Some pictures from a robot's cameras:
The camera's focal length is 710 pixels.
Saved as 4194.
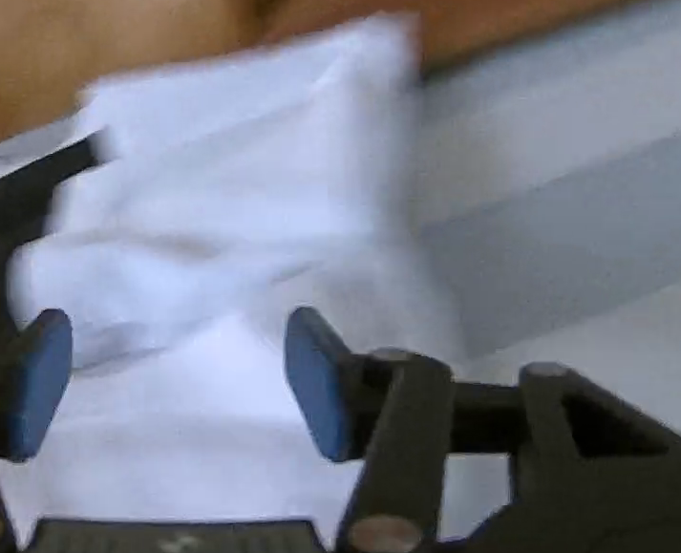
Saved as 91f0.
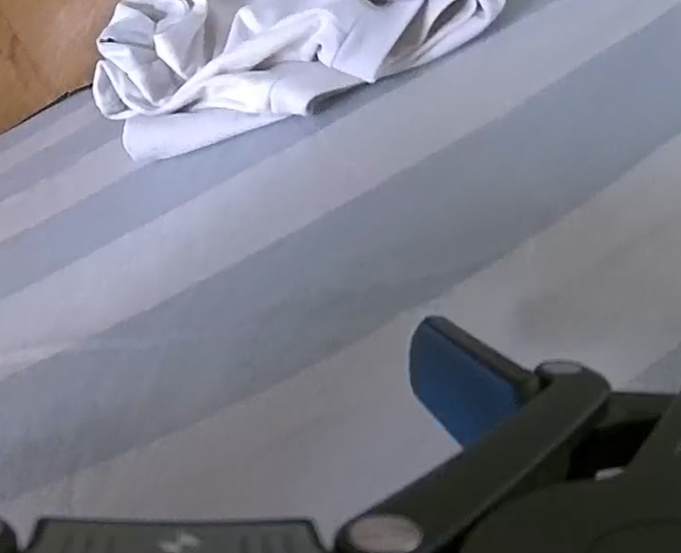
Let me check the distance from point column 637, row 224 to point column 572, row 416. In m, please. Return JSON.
{"value_m": 0.100}

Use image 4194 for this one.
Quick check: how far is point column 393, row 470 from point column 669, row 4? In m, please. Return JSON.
{"value_m": 0.267}

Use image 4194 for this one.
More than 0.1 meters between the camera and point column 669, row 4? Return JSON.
{"value": true}

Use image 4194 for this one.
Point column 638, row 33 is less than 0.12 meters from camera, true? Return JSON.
{"value": false}

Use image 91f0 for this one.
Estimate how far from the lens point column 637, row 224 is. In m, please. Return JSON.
{"value_m": 0.166}

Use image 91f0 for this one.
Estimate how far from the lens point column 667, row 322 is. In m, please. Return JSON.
{"value_m": 0.140}

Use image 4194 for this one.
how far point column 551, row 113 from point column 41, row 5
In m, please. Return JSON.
{"value_m": 0.257}

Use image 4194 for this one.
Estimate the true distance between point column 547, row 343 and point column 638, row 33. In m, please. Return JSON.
{"value_m": 0.159}

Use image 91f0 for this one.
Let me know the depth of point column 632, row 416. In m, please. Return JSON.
{"value_m": 0.084}

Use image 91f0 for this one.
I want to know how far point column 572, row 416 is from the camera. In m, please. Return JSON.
{"value_m": 0.082}

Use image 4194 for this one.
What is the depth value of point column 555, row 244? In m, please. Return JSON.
{"value_m": 0.179}

